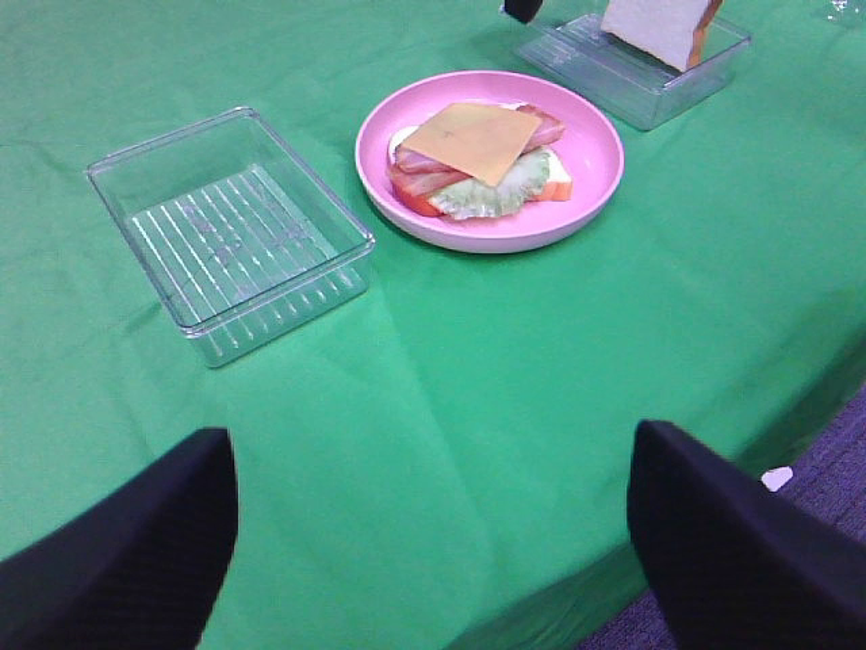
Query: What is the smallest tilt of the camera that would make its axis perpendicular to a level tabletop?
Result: about 38°
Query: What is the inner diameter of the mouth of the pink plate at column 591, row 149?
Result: about 0.192 m
